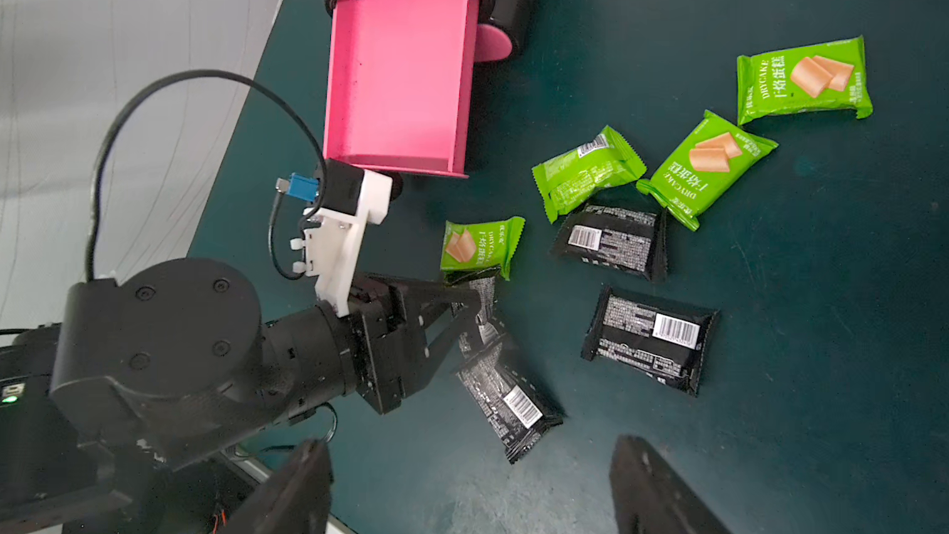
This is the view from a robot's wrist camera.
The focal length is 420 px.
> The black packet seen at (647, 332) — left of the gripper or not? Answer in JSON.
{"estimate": false}
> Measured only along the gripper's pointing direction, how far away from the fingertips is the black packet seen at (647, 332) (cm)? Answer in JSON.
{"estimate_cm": 17.4}
